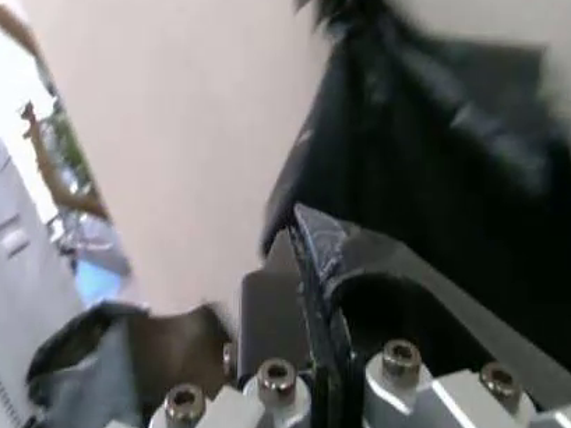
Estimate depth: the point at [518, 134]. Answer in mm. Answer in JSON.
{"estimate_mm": 331}
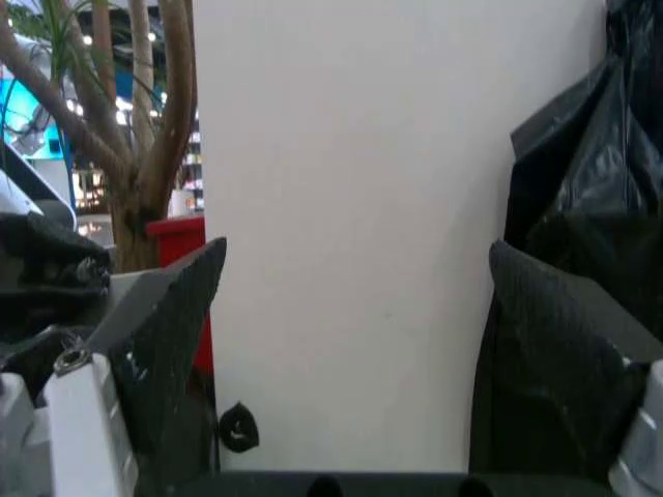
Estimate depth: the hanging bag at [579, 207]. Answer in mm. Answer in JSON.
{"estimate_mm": 375}
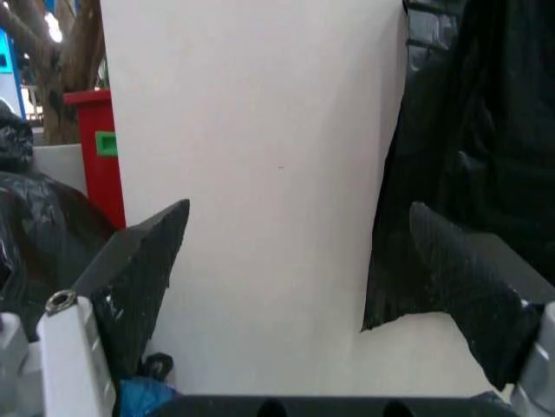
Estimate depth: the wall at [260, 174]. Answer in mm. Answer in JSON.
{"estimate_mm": 464}
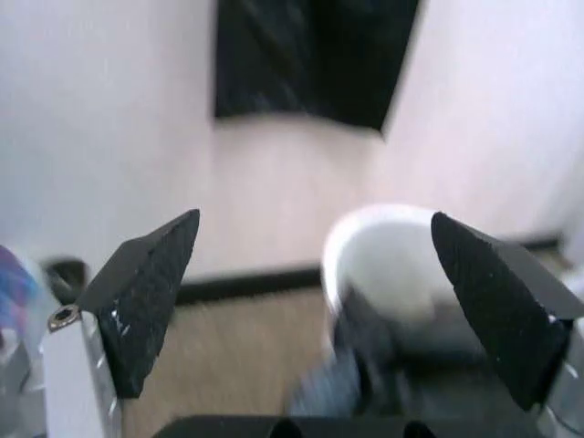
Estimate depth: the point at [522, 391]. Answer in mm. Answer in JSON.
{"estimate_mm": 79}
